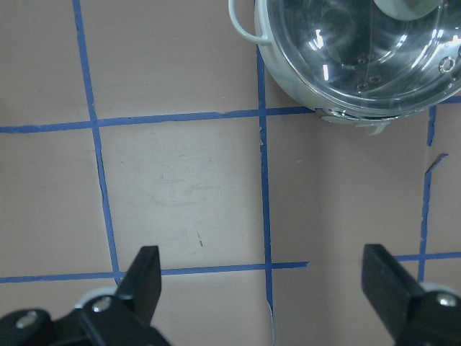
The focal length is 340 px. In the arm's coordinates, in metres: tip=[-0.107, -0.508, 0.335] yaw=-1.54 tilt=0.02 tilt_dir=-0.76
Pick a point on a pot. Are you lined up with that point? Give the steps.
Pot: at (365, 63)
Going straight down, the gripper lands at: (246, 154)
Offset right in the picture ≈ 0.148 m
Offset up in the picture ≈ 0.119 m
Picture right, in the arm's axes = (cos(yaw), sin(yaw)) = (cos(-1.54), sin(-1.54)) = (0.031, -1.000)
Picture up, in the arm's axes = (-sin(yaw), cos(yaw)) = (1.000, 0.031)
Move = offset right × picture right + offset up × picture up = 0.148 × (0.031, -1.000) + 0.119 × (1.000, 0.031) = (0.124, -0.144) m
New position = tip + move = (-0.107, -0.508) + (0.124, -0.144) = (0.017, -0.652) m
Length of the move = √(0.124² + (-0.144)²) = 0.190 m
Lined up (within 0.02 m)? 0.190 ≥ 0.02, so no
